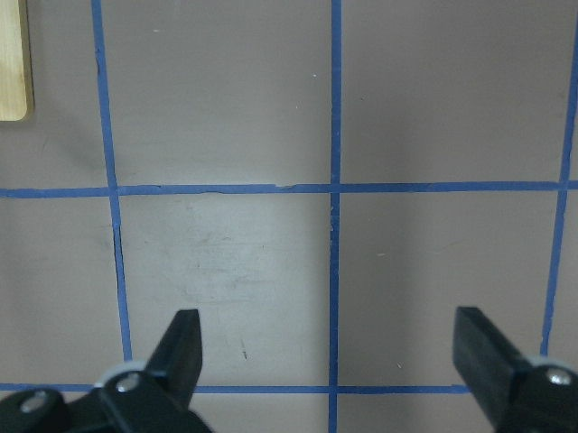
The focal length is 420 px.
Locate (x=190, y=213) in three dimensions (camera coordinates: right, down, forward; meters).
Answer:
(-0.115, -0.002, 0.458)

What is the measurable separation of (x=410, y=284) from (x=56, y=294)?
1.311ft

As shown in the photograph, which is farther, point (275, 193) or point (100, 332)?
point (100, 332)

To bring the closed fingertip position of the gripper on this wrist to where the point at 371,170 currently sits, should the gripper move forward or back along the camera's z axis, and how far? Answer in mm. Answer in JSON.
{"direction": "forward", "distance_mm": 286}

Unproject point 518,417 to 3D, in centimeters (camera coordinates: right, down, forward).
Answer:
(4.2, 3.8, 7.9)

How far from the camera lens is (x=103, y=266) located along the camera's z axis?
47.2 centimetres

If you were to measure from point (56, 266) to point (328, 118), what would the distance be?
0.343 meters

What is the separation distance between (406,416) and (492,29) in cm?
43.5

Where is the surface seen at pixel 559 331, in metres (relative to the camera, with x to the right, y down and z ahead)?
(0.297, 0.132, 0.475)

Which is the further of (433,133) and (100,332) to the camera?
(100,332)

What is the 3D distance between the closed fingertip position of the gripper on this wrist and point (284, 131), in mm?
307

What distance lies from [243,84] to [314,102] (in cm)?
7.5

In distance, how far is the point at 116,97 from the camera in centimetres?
43.6

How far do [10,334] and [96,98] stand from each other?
29.4 cm

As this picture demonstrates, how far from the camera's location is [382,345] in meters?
0.482

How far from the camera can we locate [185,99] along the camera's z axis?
0.435 meters

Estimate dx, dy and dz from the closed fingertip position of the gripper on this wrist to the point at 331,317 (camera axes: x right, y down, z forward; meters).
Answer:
(0.029, 0.077, 0.318)

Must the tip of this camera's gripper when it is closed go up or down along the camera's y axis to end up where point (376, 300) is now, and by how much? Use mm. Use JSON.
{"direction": "down", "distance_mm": 57}

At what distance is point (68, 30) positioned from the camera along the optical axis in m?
0.424

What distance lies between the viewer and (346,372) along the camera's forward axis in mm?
490

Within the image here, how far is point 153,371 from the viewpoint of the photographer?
0.355 ft

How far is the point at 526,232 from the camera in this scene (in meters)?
0.454

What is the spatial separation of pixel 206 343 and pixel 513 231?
36.3 centimetres

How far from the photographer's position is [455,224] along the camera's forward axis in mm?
454

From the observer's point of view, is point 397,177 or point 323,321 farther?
point 323,321
